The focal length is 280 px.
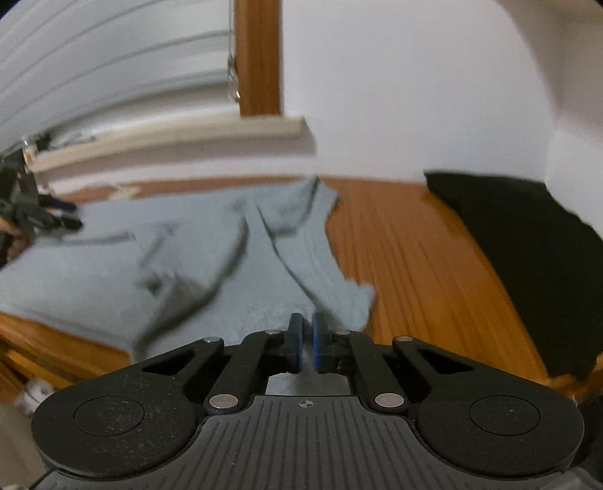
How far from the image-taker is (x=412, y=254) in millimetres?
319

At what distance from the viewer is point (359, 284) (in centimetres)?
27.2

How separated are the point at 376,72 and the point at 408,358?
1.586 ft

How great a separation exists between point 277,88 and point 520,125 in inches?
20.37

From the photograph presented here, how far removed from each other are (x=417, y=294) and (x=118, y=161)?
0.637 meters

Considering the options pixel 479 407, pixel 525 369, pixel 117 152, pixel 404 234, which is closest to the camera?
pixel 479 407

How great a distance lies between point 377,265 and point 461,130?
38.3cm

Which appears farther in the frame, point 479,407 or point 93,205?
point 93,205

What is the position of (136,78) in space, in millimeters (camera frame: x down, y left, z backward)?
(-393, 367, -458)

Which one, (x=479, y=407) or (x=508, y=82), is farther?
(x=508, y=82)

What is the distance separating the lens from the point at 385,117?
1.456 feet

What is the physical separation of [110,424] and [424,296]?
0.895ft

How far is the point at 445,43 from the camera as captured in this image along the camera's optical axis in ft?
1.198

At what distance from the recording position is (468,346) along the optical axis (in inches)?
8.01

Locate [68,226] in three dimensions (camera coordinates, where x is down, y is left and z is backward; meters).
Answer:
(-0.043, 0.373, -0.335)

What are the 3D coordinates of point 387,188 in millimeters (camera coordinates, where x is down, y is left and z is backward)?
(-117, -159, -479)

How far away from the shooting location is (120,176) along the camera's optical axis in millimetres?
535

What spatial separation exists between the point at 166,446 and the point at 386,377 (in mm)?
54

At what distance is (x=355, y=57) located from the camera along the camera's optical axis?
38.5 cm

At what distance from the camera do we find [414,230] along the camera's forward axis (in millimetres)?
363

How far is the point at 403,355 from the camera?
0.076 metres

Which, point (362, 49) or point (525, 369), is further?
point (362, 49)

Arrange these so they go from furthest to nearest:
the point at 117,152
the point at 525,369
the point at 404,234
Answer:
1. the point at 117,152
2. the point at 404,234
3. the point at 525,369
